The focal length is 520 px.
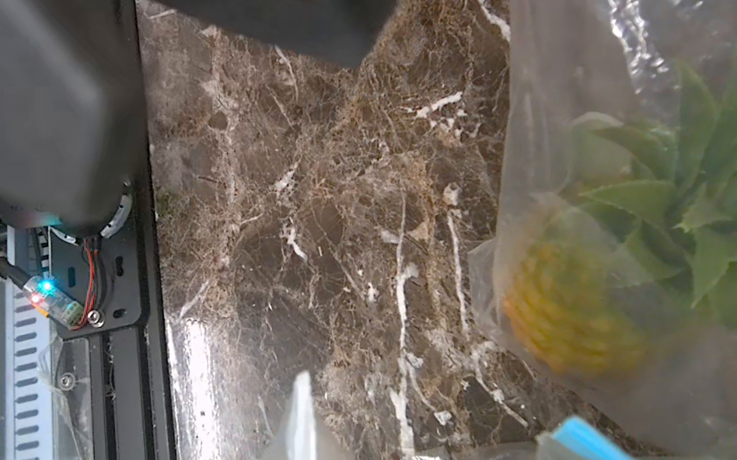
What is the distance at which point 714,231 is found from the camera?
20.2cm

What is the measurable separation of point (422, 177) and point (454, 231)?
4.7 centimetres

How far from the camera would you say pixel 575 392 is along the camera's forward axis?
0.347 meters

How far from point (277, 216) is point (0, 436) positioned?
0.262 meters

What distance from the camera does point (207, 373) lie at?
0.372 m

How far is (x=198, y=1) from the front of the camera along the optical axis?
109mm

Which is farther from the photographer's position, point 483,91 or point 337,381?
point 483,91

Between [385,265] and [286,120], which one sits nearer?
[385,265]

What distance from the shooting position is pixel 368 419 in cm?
36.1

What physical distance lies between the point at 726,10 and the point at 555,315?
15.2 cm

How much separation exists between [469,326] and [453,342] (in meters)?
0.015

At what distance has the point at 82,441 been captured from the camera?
353 millimetres

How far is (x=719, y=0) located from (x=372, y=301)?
0.267 m

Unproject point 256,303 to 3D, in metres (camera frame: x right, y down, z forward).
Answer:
(-0.086, 0.052, 0.386)

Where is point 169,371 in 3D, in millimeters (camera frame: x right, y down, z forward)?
(-151, 99, 373)

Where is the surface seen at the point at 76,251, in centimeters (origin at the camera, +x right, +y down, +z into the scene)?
(-23.4, 1.6, 38.9)

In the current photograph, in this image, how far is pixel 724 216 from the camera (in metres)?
0.195

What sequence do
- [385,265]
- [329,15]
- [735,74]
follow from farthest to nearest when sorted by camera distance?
[385,265] > [735,74] > [329,15]

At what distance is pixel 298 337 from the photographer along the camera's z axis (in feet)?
1.240

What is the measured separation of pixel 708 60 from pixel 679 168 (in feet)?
0.120

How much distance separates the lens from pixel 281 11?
4.05 inches

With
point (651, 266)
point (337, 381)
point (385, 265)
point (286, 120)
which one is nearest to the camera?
point (651, 266)

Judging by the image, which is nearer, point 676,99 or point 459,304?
point 676,99
